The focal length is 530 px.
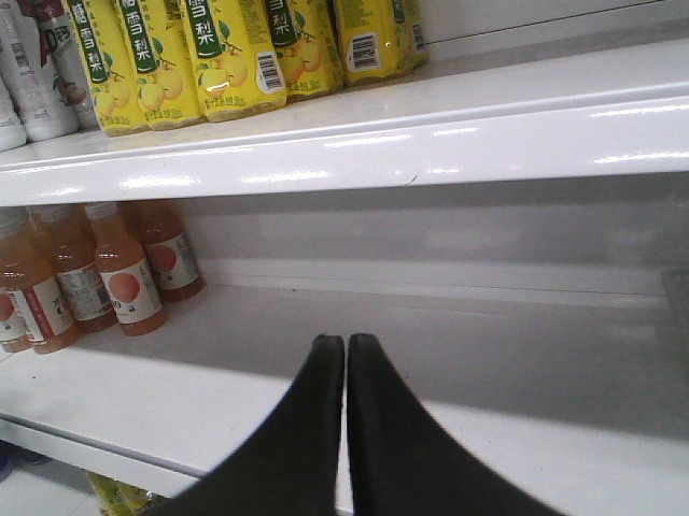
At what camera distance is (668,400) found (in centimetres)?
47.1

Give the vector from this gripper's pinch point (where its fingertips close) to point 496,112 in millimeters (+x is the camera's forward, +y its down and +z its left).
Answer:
(115, -85, -67)

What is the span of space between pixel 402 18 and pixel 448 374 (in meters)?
0.357

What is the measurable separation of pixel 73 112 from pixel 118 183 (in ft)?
1.651

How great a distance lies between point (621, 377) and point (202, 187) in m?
0.427

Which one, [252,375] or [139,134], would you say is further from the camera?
[252,375]

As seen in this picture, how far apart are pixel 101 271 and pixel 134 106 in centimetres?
37.3

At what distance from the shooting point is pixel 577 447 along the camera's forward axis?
0.442 m

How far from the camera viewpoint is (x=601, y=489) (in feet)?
1.313

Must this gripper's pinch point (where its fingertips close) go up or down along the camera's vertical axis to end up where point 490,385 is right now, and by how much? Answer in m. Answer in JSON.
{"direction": "down", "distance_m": 0.118}

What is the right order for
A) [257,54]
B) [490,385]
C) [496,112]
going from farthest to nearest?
[490,385], [257,54], [496,112]

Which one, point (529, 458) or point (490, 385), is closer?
point (529, 458)

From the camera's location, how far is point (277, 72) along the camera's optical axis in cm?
41.2

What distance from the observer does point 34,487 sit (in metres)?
0.917

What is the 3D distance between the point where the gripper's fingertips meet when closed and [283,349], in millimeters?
573

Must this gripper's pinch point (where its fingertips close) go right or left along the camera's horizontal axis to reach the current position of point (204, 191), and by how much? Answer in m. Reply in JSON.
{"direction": "left", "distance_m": 0.085}

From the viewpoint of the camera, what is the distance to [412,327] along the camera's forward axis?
67.1 cm

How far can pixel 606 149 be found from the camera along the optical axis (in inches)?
8.51

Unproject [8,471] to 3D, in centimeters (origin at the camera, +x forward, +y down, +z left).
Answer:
(90.8, 39.7, 57.0)

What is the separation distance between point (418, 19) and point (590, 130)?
1.129 feet

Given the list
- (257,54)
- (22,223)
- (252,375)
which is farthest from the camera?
(22,223)

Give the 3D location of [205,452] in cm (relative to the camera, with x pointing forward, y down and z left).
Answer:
(52.4, 20.9, 13.6)

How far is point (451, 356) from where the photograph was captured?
0.597 metres

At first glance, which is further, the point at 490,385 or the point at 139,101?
the point at 490,385

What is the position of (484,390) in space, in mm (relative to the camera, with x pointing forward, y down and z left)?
(532, 152, -139)

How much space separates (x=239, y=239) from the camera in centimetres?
83.2

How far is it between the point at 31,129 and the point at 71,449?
0.420 m
